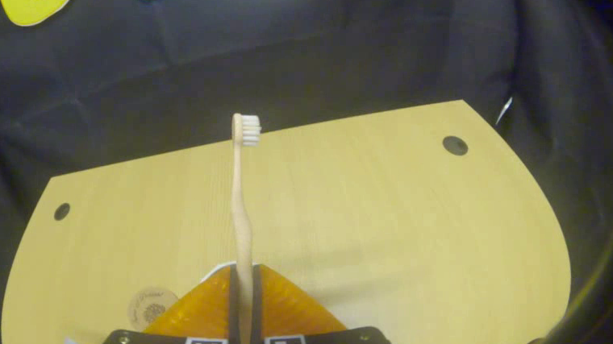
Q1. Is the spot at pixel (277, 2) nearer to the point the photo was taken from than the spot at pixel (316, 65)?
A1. yes

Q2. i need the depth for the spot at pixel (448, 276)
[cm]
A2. 31.4 cm

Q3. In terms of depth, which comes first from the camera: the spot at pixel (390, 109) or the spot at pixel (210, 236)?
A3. the spot at pixel (210, 236)

